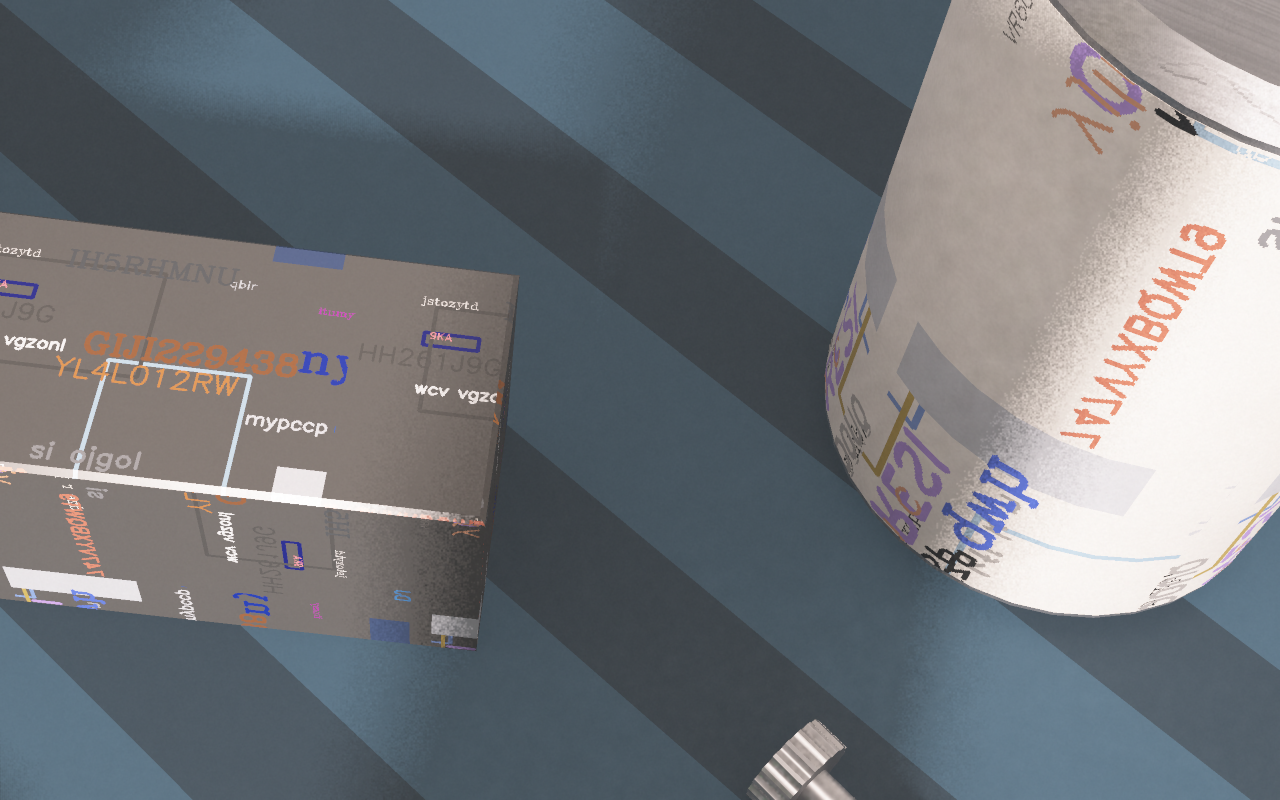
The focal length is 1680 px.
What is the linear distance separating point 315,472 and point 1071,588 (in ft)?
0.366

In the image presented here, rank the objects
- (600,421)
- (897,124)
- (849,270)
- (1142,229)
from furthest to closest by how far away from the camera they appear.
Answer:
(897,124), (849,270), (600,421), (1142,229)

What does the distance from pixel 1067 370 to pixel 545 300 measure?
101mm

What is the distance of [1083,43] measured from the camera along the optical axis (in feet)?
0.584

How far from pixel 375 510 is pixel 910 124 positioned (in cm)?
8.9

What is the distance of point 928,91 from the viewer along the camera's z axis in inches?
8.58

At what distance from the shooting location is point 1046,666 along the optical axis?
255mm

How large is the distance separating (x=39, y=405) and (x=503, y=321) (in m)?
0.061

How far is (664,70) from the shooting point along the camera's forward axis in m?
0.315

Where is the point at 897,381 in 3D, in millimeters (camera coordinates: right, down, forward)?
(37, -3, 239)

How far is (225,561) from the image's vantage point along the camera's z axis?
0.744 feet

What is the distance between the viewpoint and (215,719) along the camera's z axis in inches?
9.28

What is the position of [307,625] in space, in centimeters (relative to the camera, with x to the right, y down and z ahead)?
(-4.8, 3.2, 24.2)

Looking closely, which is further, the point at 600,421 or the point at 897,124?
the point at 897,124

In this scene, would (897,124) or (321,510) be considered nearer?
(321,510)

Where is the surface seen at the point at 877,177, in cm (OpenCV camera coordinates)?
(4.3, -4.0, 30.6)

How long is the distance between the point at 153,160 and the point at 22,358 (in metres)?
0.079

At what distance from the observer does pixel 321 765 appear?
0.767ft

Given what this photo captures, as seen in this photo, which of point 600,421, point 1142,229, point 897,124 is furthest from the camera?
point 897,124

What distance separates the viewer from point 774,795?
0.747ft

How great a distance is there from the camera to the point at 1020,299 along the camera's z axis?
0.207 m

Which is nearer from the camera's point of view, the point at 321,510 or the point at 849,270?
the point at 321,510
